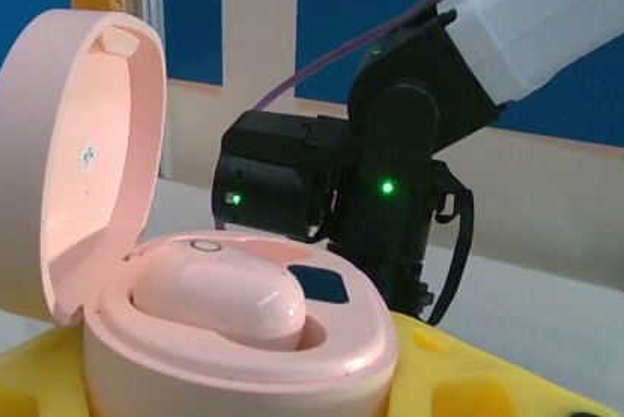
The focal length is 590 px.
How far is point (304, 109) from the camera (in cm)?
79.4
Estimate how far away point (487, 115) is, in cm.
28.4
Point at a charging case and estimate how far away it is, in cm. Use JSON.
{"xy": [211, 414], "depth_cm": 5.7}
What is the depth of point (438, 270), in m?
0.630
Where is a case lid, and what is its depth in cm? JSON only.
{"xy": [57, 101], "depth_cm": 5.8}
